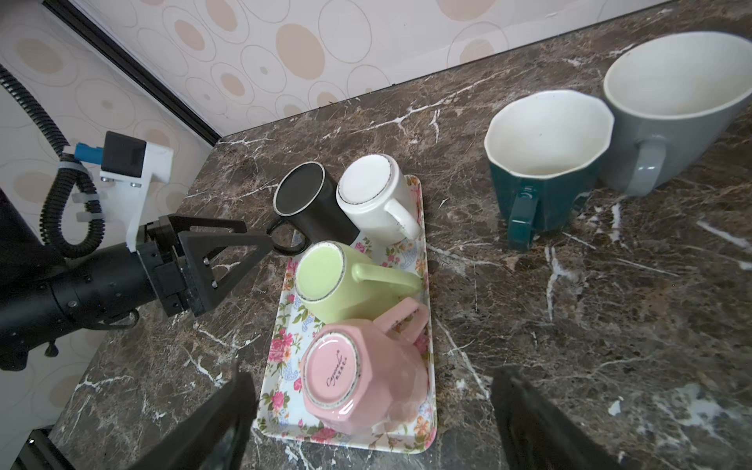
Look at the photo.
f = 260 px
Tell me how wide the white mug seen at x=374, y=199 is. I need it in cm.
7.6 centimetres
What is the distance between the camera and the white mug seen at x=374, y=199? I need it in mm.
285 millimetres
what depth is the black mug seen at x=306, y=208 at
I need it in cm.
30.5 centimetres
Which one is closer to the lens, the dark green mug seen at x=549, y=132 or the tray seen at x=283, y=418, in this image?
the dark green mug
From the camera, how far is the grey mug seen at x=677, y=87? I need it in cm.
21.8 centimetres
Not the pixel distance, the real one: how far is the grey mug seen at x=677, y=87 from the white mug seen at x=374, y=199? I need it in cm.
27.3 centimetres
